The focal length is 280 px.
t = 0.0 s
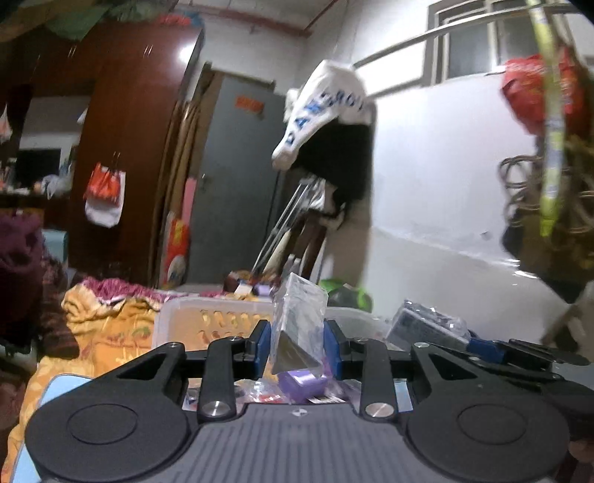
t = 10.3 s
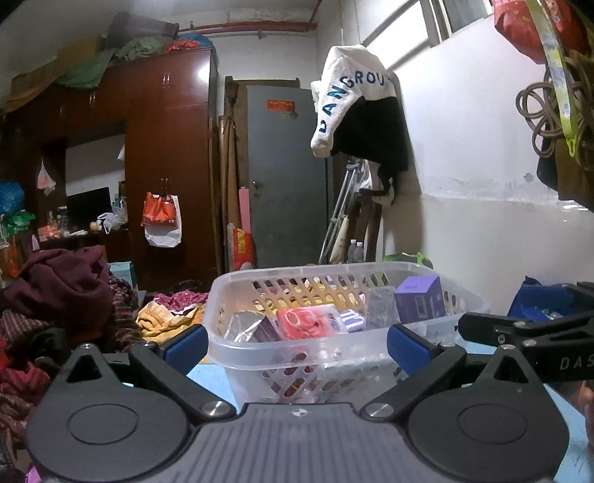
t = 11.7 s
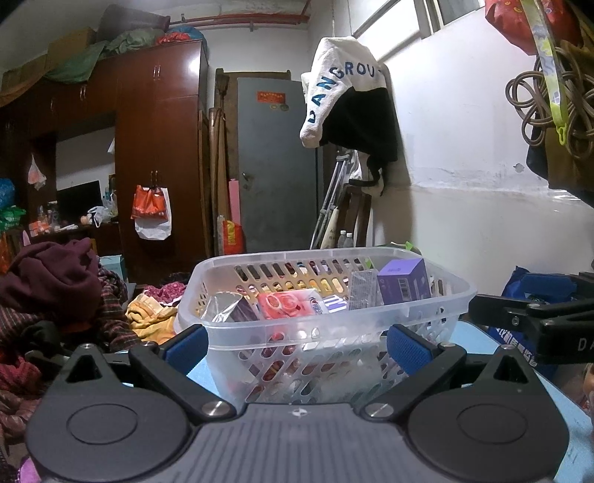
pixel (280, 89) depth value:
230cm.
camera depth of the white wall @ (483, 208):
75cm.
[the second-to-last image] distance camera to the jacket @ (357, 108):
106cm.
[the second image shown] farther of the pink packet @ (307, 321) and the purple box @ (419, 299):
The pink packet.
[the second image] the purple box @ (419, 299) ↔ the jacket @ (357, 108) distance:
110cm.
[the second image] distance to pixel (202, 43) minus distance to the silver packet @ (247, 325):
168cm.
